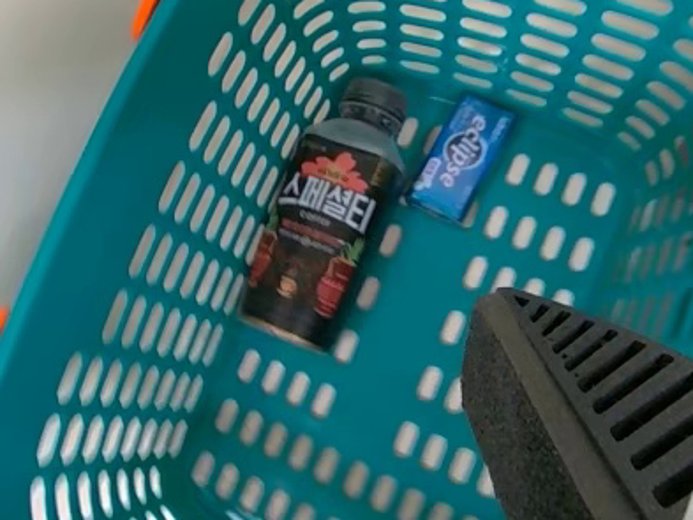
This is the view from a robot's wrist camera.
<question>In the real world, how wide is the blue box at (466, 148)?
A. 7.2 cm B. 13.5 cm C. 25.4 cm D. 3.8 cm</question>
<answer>D.</answer>
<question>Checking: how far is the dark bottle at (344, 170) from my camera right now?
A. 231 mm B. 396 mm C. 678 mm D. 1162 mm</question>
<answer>B.</answer>
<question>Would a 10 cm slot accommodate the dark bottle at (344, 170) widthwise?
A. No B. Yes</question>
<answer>B.</answer>
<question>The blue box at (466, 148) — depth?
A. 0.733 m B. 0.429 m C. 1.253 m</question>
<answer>B.</answer>
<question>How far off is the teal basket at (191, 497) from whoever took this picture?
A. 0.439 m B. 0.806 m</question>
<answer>A.</answer>
